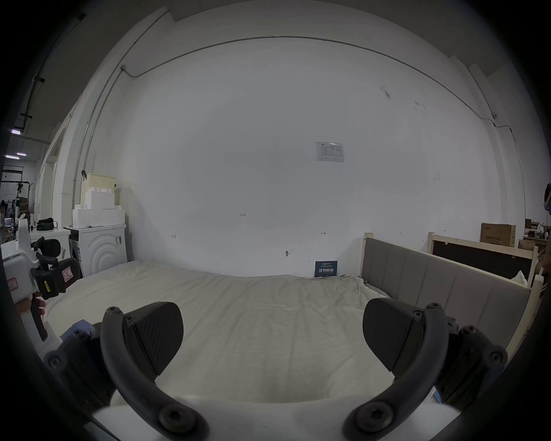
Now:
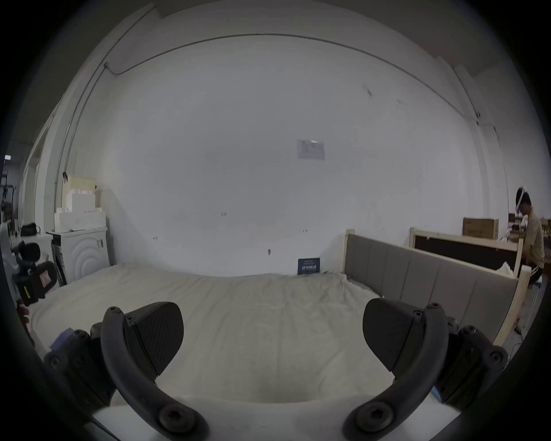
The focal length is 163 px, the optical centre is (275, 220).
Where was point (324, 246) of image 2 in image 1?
[342, 249]
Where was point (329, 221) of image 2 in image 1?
[347, 224]
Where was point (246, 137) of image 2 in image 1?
[265, 139]
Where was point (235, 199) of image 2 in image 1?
[254, 201]
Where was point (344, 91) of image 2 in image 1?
[361, 92]
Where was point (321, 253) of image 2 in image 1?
[339, 256]
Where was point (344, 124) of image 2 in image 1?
[362, 125]
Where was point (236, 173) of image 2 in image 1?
[256, 174]
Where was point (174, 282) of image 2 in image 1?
[191, 280]
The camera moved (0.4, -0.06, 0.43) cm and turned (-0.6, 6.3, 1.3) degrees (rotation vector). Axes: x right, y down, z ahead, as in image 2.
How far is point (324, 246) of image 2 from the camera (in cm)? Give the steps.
Match in image 1: (342, 249)
Lens distortion: small
Without the rotation = (342, 249) rotated by (0.6, -6.3, -1.3) degrees = (322, 245)
Shift in x = 322 - 324 = -2 px, too small to triangulate
Depth ~ 122.4 cm
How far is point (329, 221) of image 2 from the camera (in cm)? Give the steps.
Match in image 1: (347, 224)
Lens distortion: small
Without the rotation = (347, 224) rotated by (0.6, -6.3, -1.3) degrees = (327, 221)
Shift in x = 327 - 329 = -2 px, too small to triangulate
Depth ~ 122.0 cm
